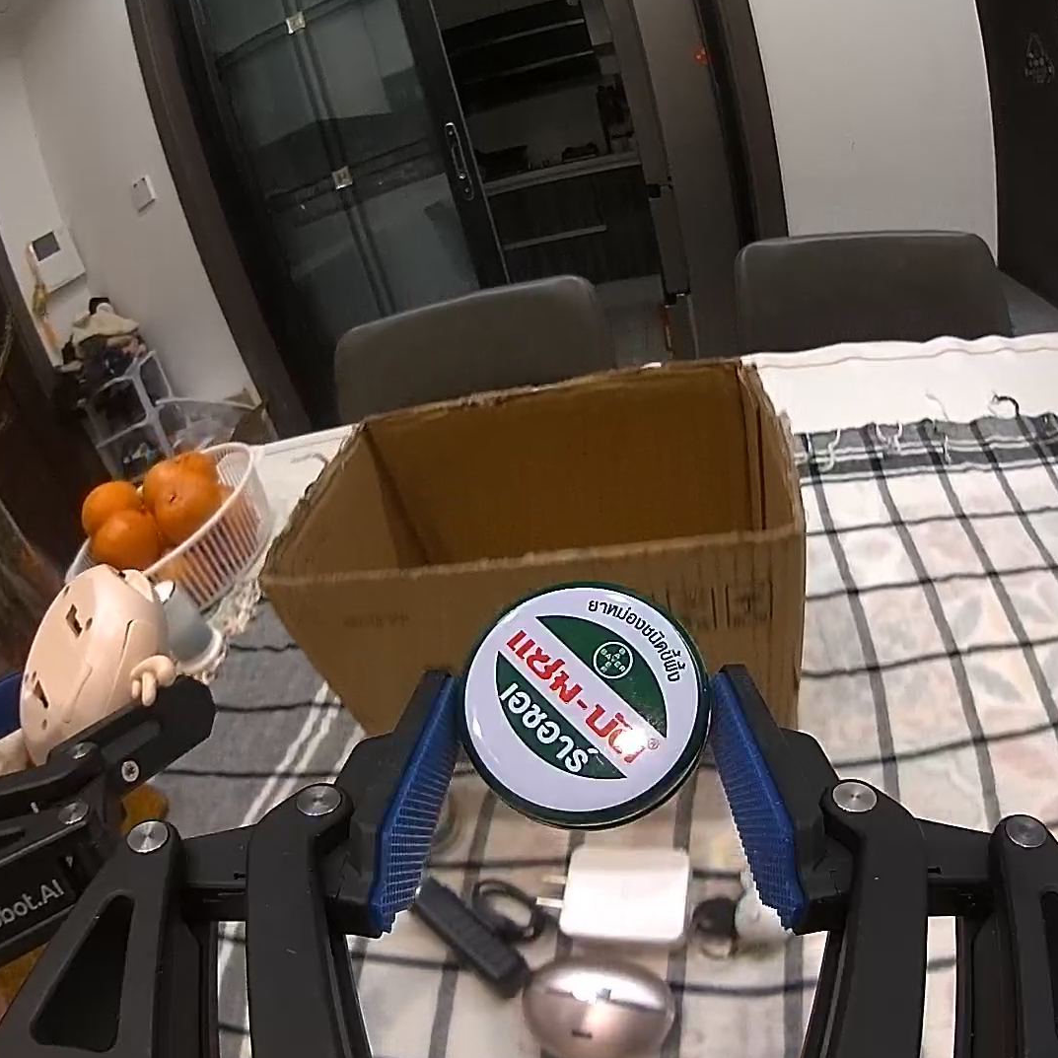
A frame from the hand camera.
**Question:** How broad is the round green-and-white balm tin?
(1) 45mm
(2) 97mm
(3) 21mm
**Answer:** 1

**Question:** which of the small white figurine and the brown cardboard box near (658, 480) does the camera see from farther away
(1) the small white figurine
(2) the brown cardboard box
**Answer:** 2

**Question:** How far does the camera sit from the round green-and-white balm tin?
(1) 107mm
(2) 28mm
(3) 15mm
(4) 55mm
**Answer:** 1

